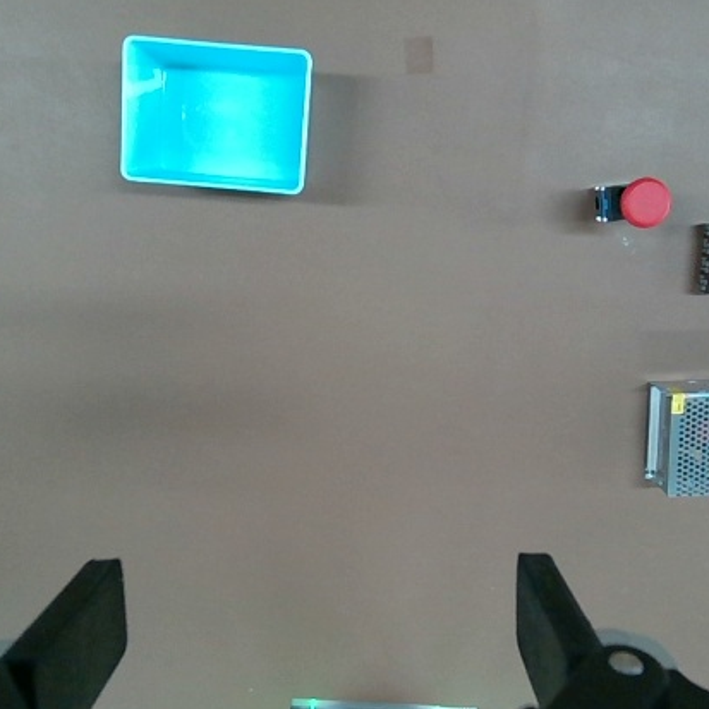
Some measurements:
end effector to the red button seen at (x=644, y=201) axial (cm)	35.8
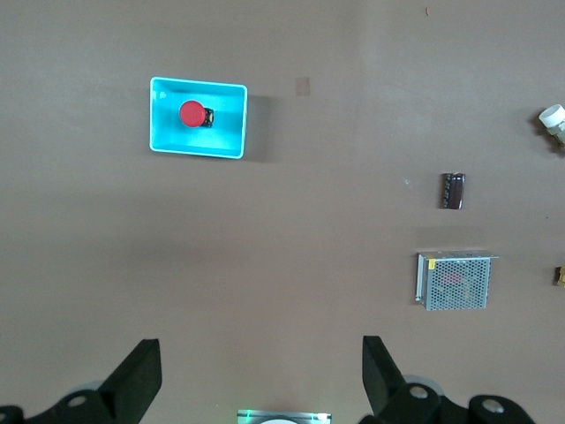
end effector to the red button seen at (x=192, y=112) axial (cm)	35.3
